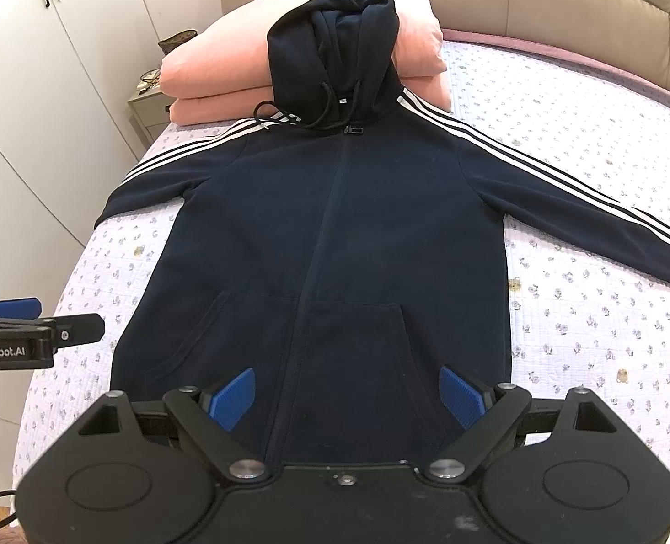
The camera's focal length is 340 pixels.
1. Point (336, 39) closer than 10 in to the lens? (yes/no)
no
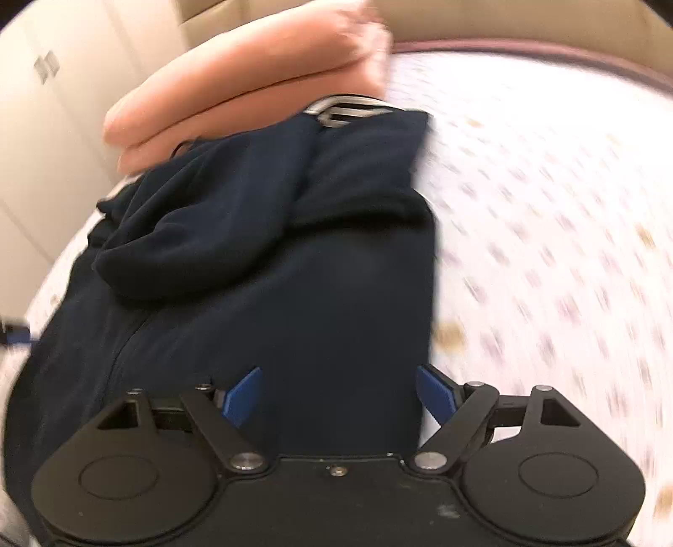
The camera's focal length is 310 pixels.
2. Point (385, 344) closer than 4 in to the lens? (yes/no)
no
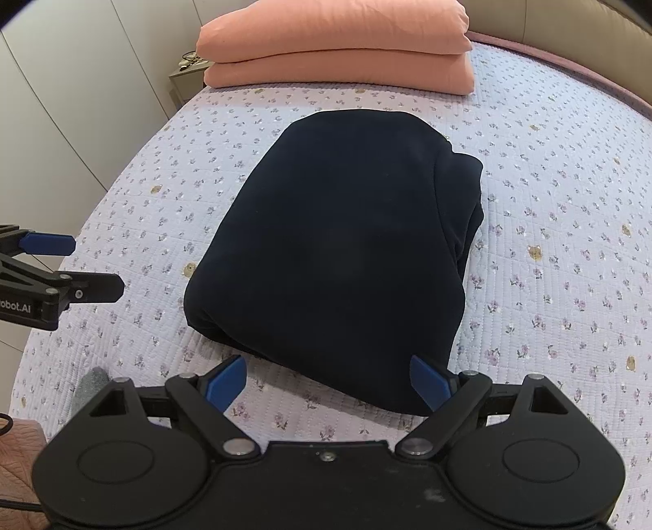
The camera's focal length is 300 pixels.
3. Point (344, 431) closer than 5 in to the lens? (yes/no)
no
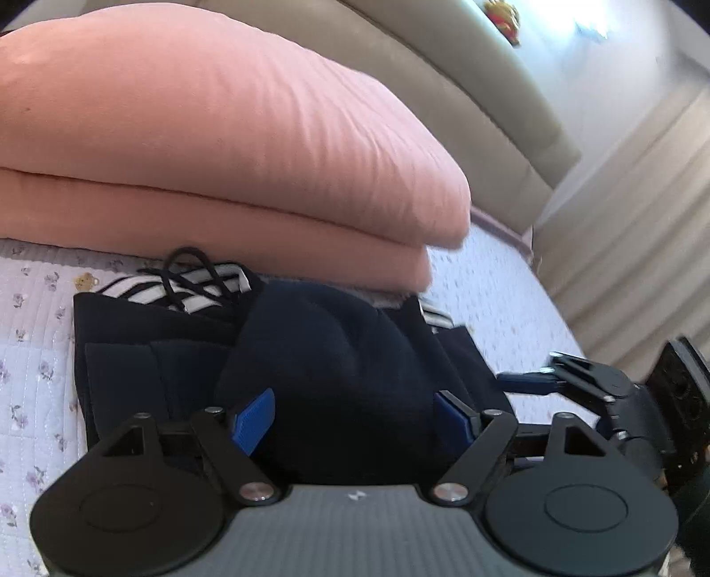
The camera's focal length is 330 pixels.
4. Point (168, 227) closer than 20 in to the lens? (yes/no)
yes
